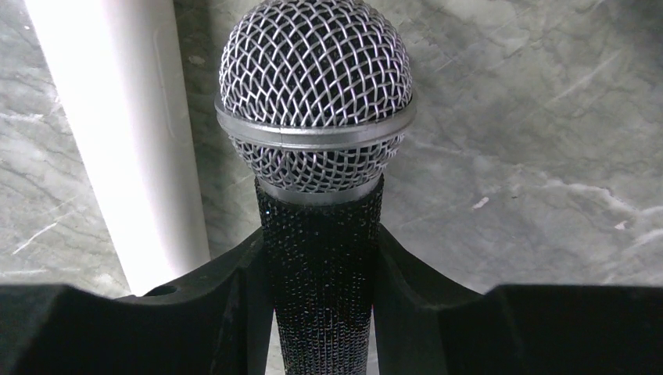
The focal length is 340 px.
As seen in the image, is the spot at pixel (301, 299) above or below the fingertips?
below

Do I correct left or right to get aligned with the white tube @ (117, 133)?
left

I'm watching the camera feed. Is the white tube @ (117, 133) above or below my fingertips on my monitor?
above

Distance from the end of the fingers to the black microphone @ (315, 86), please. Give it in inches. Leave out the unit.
3.3

